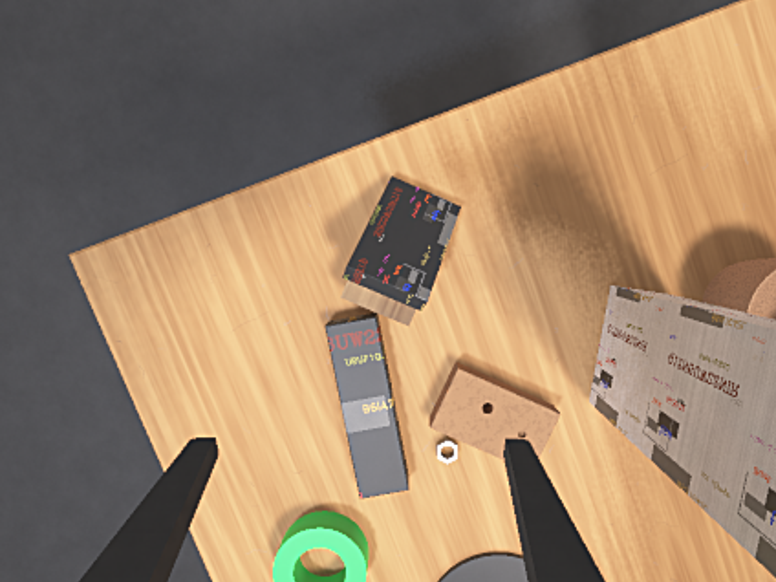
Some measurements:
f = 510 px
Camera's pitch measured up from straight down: 7°
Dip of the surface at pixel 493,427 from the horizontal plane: 0°
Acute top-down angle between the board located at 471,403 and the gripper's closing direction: 24°
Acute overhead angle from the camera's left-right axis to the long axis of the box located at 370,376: 79°
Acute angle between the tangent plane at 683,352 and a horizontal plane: 90°
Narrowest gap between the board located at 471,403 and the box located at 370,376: 1.9 centimetres
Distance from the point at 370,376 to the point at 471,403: 6.2 centimetres
